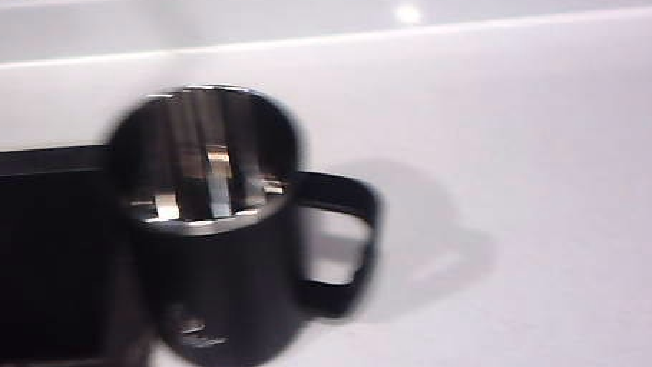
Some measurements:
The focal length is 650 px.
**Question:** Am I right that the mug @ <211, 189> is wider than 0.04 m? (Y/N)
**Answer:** Y

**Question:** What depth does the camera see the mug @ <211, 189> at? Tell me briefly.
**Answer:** The distance between the lens and the mug @ <211, 189> is 0.318 m.

